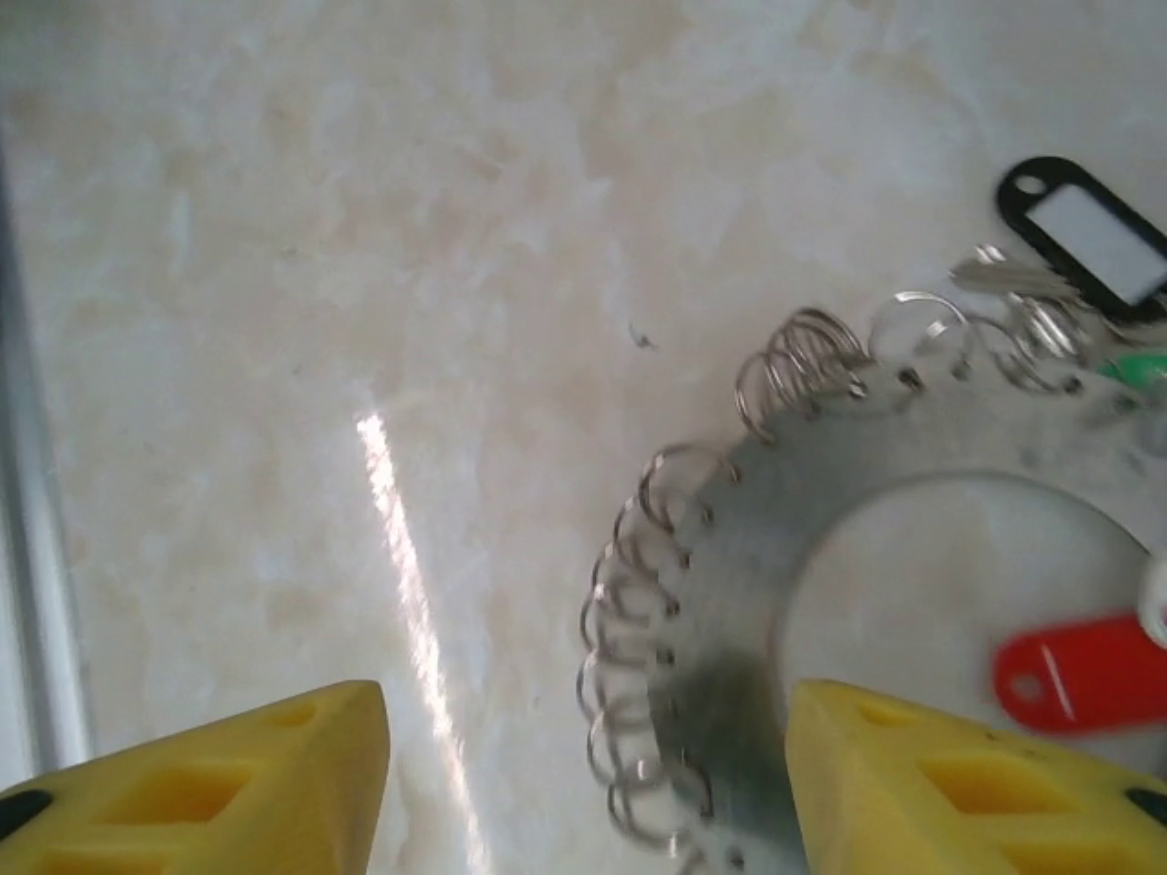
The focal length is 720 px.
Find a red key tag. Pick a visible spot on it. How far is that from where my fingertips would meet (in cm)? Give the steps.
Where the fingertips would meet: at (588, 716), depth ≈ 9.3 cm
Red key tag: at (1091, 675), depth ≈ 14.7 cm
Ahead = object depth − fingertip depth = 14.7 − 9.3 = 5.4 cm
Right of the fingertips ≈ 10.4 cm
Down from the fingertips ≈ 1.2 cm
Total distance = √(ahead² + right² + down²) = √(5.4² + 10.4² + 1.2²) = 11.8 cm
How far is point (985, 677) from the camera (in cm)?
15.5
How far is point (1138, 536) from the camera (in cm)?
15.4
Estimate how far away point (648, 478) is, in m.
0.177
